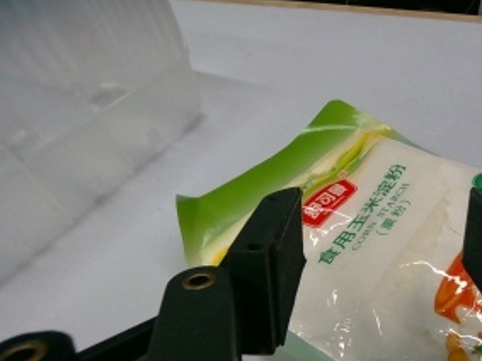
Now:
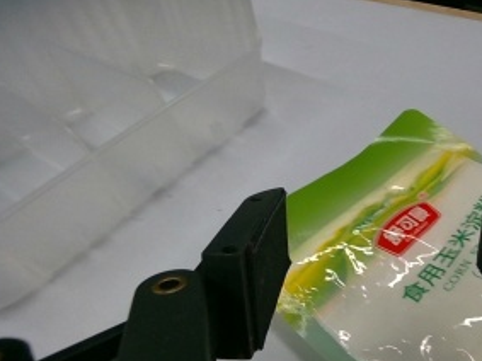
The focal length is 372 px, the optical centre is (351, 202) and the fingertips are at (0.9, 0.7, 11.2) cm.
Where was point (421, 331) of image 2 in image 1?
[330, 287]
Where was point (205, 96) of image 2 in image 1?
[136, 104]
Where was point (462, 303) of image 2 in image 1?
[366, 259]
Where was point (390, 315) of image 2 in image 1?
[307, 279]
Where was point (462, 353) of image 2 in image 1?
[362, 300]
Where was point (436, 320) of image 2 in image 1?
[344, 277]
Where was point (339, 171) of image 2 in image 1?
[268, 161]
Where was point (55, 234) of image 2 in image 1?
out of view
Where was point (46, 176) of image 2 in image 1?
out of view
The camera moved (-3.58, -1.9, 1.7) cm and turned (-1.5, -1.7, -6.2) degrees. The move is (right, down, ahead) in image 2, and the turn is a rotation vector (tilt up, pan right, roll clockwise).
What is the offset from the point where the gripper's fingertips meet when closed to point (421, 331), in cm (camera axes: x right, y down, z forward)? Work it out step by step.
Same point in image 1: (330, 287)
Lens distortion: small
With the camera's turn undone = (330, 287) rotated by (1.5, 1.7, 6.2) degrees = (333, 275)
Disparity in x = 333 - 421 = -88 px
Pixels from centre = 333 - 351 = -18 px
Depth = (focal length * move right - pixels from centre * move ahead) / disparity = (372 * (-3.58) - (-18) * 1.7) / (-88) = (-1331.76 - (-30.6)) / (-88) = -1301.16 / (-88) = 14.8 cm
Right of the camera = (x - centre x) * depth / focal length = (421 - 351) * 14.8 / 372 = 2.8 cm
Down from the camera = (y - centre y) * depth / focal length = (331 - 202) * 14.8 / 372 = 5.1 cm
From the fingertips = (right, down, depth) - fingertips = (2.8, 5.1, 14.8) - (0.9, 0.7, 11.2) = (1.9, 4.4, 3.6) cm
Is that point where the fingertips would close? no
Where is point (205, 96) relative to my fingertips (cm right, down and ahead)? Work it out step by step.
Same point in image 1: (136, 104)
Lens distortion: small
With the camera's turn undone = (136, 104) rotated by (1.5, 1.7, 6.2) degrees = (161, 73)
Disparity in x = 161 - 205 = -44 px
Pixels from centre = 161 - 351 = -190 px
Depth = (focal length * move right - pixels from centre * move ahead) / disparity = (372 * (-3.58) - (-190) * 1.7) / (-44) = (-1331.76 - (-323)) / (-44) = -1008.76 / (-44) = 22.9 cm
Right of the camera = (x - centre x) * depth / focal length = (205 - 351) * 22.9 / 372 = -9.0 cm
Down from the camera = (y - centre y) * depth / focal length = (96 - 202) * 22.9 / 372 = -6.5 cm
From the fingertips = (right, down, depth) - fingertips = (-9.0, -6.5, 22.9) - (0.9, 0.7, 11.2) = (-9.9, -7.2, 11.7) cm
Is that point where the fingertips would close? no
